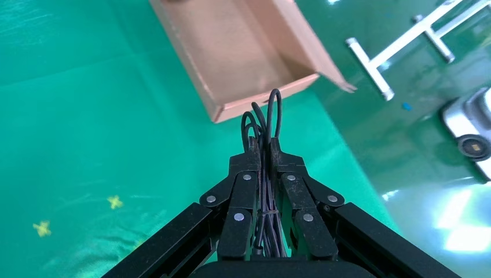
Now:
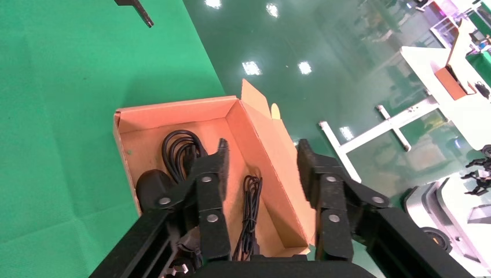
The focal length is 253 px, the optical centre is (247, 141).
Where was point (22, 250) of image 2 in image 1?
[106, 68]
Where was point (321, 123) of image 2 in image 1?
[349, 40]
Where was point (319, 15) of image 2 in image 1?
out of view
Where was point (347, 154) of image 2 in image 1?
[378, 68]
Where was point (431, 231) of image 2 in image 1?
[470, 139]
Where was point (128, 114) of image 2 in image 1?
out of view
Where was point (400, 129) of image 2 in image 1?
[441, 38]
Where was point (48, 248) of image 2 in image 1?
[121, 69]
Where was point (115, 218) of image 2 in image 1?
[161, 56]
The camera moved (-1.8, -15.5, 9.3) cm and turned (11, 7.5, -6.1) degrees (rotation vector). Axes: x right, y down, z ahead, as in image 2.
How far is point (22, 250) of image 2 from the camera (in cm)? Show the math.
In image 1: (106, 68)
Lens distortion: small
With the camera's turn undone = (106, 68) rotated by (-11, -7.5, 6.1) degrees = (73, 98)
Shift in y = 98 - 250 = -152 px
Pixels from centre = 98 - 141 = -43 px
Depth = (focal length × move down - pixels from centre × move ahead) / shift = (253 × (-15.5) - (-43) × 9.3) / (-152) = (-3921.5 - (-399.9)) / (-152) = -3521.6 / (-152) = 23.2 cm
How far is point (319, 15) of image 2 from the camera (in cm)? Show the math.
In image 1: out of view, so can't triangulate
Depth ≈ 283.4 cm
